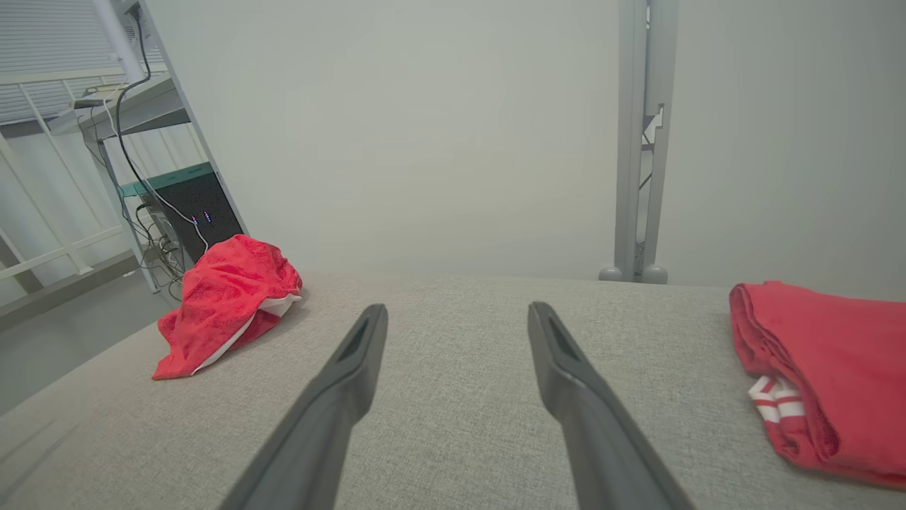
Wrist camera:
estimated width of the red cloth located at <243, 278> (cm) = 9
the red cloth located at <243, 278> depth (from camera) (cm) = 37
